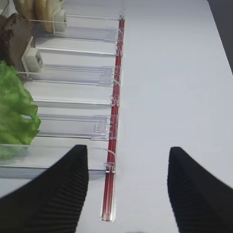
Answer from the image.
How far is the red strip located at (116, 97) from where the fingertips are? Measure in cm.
25.4
